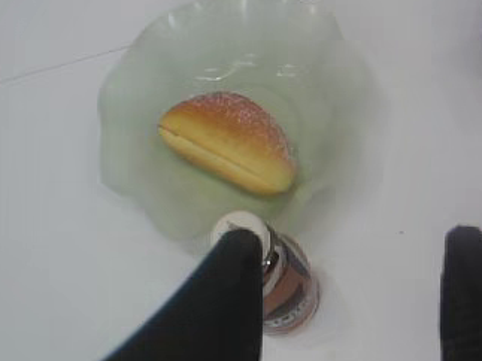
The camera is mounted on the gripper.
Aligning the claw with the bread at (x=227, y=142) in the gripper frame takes 3 inches left and 6 inches down.
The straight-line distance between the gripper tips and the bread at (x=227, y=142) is 17 inches.
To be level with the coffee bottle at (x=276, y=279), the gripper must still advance 11 inches.
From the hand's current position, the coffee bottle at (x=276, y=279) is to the left.
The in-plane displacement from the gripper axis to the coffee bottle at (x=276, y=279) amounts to 2 inches left and 8 inches down.
